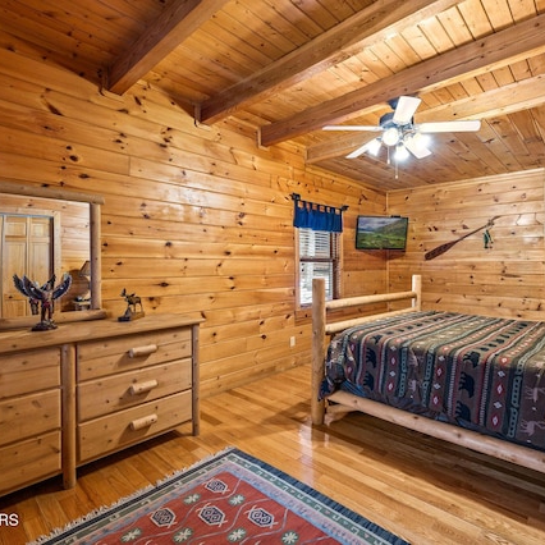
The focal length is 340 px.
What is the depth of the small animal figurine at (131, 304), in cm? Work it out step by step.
Opposite edges: (124, 287), (124, 321)
Actual size ≈ 25.3 cm
Size in the image = 321 − 287 = 34 px
Distance from the camera = focal length × actual size / size in the image = 340 × 25.3 / 34 = 253.0 cm
